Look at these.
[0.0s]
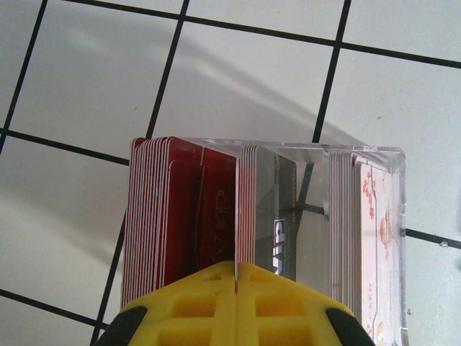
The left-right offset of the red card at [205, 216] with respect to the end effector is 1 cm left.
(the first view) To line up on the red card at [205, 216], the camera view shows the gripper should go up.
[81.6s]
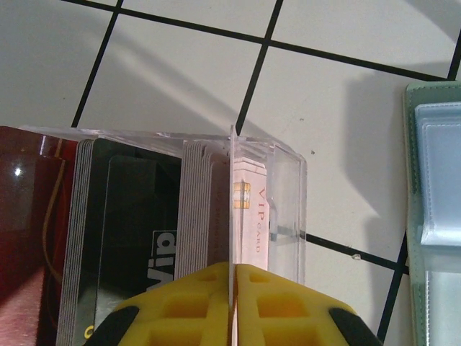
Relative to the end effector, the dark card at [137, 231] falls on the left.
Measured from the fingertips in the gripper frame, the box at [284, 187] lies 3 cm right, 0 cm up and 6 cm forward.
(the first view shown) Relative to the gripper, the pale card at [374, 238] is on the right.
